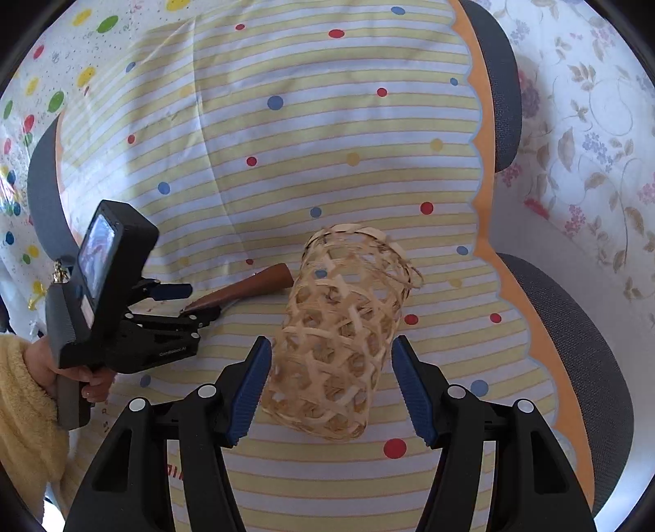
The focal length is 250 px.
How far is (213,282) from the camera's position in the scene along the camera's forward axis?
29.4 centimetres

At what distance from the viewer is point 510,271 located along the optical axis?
228mm

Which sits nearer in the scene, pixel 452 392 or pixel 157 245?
pixel 452 392

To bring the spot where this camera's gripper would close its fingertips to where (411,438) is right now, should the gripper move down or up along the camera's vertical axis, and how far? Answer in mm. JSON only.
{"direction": "down", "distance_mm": 70}

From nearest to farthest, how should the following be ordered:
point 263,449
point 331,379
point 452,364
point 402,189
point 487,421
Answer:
point 487,421, point 331,379, point 263,449, point 452,364, point 402,189

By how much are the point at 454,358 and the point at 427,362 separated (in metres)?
0.024

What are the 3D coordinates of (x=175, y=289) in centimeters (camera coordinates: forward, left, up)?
(24.2, 17.1, -1.1)

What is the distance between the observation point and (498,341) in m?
0.177

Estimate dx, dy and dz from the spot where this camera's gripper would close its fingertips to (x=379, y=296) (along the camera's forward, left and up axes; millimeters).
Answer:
(16, -28, 27)

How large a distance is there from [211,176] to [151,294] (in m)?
0.134

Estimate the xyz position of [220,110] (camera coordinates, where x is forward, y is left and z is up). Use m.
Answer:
(0.177, 0.101, 0.155)

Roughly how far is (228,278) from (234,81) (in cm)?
22.3

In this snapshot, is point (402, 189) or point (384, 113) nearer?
point (384, 113)

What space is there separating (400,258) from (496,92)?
23.1 centimetres

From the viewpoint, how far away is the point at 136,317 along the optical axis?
0.158m

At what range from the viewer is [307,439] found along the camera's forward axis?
0.479 ft

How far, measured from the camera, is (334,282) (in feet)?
0.449

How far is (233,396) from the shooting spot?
0.247 feet

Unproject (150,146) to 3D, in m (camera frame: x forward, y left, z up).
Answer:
(0.177, 0.178, 0.131)

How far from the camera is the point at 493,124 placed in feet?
0.625

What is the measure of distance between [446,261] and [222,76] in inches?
11.94

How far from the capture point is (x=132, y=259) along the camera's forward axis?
0.119 m

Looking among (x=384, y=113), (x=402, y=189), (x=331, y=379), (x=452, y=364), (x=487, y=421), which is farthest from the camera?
(x=402, y=189)

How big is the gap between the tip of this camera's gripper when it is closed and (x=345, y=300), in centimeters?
2.6

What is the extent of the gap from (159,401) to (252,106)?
0.276 meters

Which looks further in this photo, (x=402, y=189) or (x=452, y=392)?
(x=402, y=189)

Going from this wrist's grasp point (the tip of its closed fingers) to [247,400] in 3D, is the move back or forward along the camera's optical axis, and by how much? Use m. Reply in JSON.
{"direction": "back", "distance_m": 0.047}
